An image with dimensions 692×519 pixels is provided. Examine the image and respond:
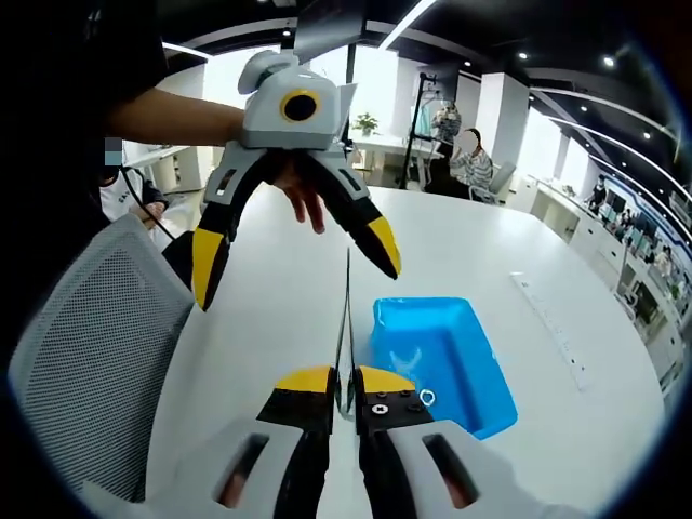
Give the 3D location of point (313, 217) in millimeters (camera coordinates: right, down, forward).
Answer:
(-37, -49, 237)

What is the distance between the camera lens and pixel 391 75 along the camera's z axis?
2881mm

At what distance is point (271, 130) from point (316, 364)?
0.225 m

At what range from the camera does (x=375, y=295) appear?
0.323 metres

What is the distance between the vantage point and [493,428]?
0.411ft

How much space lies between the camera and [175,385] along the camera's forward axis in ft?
0.559

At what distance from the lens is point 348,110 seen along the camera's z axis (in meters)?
0.671

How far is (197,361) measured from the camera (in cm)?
20.2

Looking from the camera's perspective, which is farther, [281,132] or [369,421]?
[281,132]

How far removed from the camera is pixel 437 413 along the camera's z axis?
0.184 metres

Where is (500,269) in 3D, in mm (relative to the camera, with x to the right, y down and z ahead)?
(325, 12, 409)

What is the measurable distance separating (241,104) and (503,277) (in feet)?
14.240

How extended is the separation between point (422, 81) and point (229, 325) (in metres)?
2.020

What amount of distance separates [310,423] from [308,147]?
187 millimetres

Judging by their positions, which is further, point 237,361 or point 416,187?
point 416,187

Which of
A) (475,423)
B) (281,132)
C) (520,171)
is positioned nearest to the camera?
(281,132)

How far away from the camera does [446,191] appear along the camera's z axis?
2.010 m
